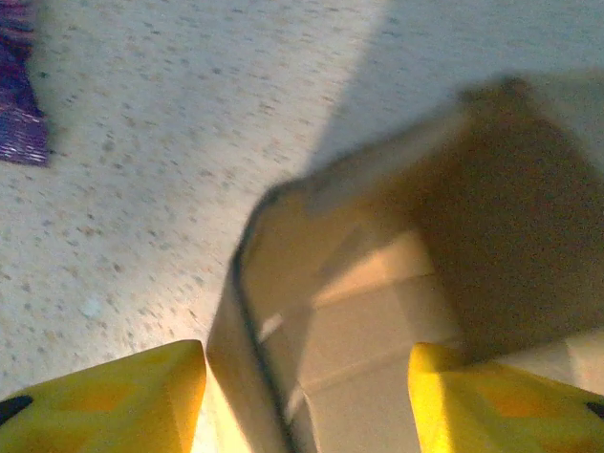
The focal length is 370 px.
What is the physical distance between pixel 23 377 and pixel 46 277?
0.041 metres

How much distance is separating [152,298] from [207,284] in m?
0.025

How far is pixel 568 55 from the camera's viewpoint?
261 millimetres

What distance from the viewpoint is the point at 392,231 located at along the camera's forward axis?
0.200 m

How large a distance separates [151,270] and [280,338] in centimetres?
6.9

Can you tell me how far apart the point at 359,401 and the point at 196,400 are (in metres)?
0.127

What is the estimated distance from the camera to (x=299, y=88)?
19.6 cm

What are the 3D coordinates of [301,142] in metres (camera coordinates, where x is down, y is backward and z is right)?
(-0.044, -0.195, 0.000)

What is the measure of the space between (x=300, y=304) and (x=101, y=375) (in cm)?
12.2

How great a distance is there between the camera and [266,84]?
19.0 centimetres

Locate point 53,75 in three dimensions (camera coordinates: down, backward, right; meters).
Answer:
(-0.066, -0.160, -0.108)

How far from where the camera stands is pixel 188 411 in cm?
8.3

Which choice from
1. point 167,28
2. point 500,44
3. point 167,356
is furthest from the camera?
point 500,44

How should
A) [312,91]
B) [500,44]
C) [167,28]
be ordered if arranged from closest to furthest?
[167,28] → [312,91] → [500,44]

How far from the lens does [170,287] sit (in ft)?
0.561

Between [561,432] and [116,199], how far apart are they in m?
0.170

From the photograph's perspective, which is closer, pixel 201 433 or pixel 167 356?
pixel 167 356

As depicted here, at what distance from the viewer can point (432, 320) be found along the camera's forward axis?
0.659 feet

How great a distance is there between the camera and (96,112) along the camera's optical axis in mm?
165

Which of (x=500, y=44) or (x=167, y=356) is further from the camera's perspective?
(x=500, y=44)

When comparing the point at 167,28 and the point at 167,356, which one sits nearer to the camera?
the point at 167,356

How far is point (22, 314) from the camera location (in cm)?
15.2

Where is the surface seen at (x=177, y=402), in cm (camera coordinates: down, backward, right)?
(3.6, -7.6, -2.6)
